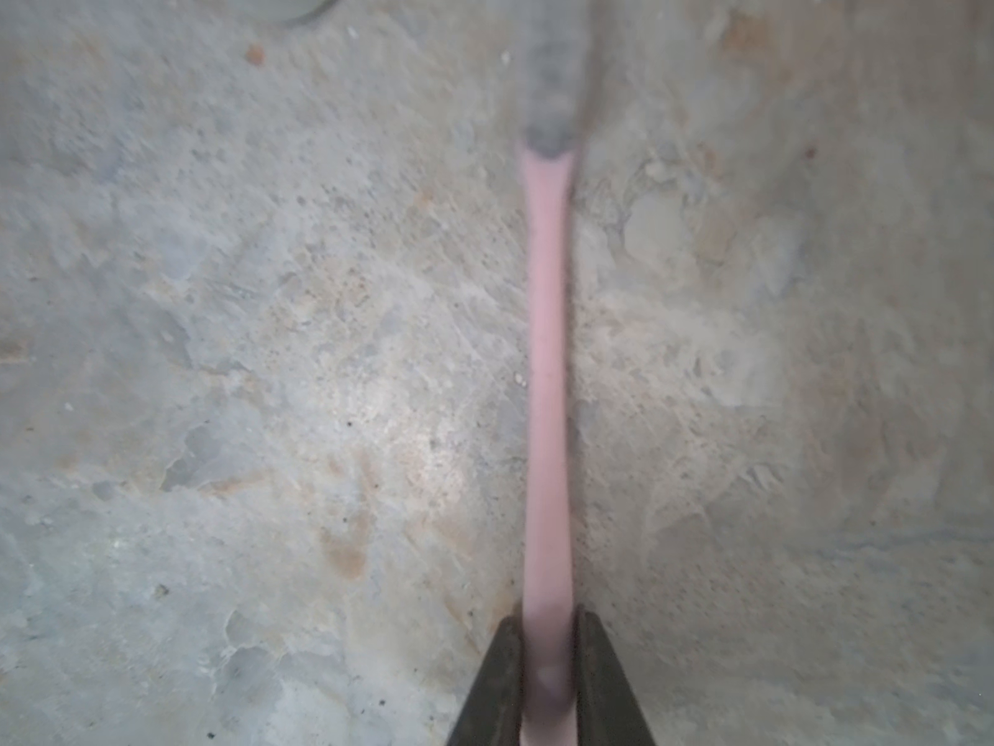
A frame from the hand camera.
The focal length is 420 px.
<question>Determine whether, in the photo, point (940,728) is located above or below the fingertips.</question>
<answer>below</answer>
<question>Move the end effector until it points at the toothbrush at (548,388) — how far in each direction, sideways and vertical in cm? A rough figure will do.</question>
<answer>left 0, up 5</answer>
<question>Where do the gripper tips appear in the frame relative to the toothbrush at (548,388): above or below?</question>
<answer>below</answer>
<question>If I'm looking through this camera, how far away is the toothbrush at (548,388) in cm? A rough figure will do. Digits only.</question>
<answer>9</answer>
